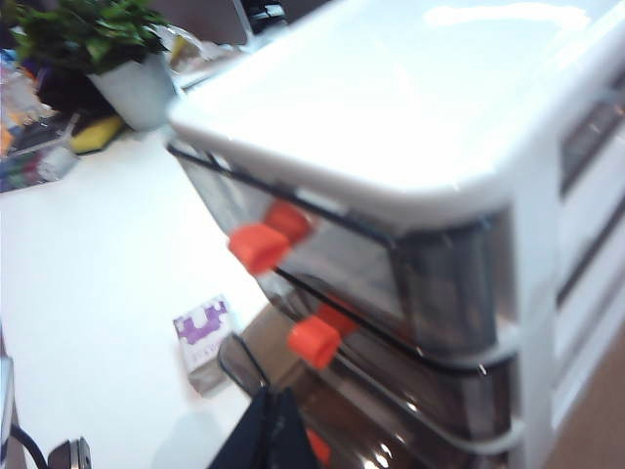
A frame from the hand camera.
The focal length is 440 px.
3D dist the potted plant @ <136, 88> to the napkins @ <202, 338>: 651 millimetres
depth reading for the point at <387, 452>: 206 millimetres
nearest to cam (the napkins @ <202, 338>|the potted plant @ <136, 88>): The napkins
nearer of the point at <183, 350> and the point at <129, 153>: The point at <183, 350>
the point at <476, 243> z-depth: 93 millimetres
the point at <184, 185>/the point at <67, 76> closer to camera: The point at <184, 185>
